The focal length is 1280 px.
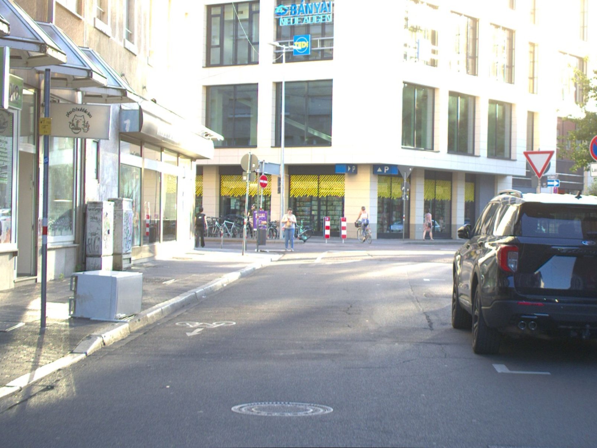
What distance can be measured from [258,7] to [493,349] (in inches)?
2284

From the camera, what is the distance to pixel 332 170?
6727 centimetres

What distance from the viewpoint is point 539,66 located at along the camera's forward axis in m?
77.0

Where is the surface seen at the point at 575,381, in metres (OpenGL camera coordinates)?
(2.54, -1.43, -11.69)

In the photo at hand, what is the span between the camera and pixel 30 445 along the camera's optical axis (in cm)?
827

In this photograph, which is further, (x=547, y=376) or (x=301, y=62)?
(x=301, y=62)

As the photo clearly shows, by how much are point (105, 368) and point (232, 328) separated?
153 inches

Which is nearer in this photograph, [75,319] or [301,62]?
[75,319]

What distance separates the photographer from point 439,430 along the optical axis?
29.3ft

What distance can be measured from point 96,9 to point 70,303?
9.33m

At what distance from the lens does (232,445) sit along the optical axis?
327 inches

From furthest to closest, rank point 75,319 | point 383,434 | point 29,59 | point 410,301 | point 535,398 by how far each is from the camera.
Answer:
1. point 410,301
2. point 29,59
3. point 75,319
4. point 535,398
5. point 383,434

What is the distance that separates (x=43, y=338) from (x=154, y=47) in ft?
62.1

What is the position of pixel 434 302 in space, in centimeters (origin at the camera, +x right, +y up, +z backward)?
(219, -125, -2060)

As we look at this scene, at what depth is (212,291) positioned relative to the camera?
75.1 feet

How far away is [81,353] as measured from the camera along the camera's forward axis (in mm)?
13498

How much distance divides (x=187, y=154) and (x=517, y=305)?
1043 inches

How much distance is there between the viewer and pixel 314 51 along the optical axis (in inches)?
2594

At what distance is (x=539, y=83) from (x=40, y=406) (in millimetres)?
69840

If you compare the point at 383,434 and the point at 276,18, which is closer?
the point at 383,434

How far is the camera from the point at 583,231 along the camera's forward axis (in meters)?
12.6

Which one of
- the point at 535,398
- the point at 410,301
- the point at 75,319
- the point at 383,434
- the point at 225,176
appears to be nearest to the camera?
the point at 383,434

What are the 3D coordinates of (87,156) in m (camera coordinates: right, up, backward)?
(-4.18, 1.32, -25.33)
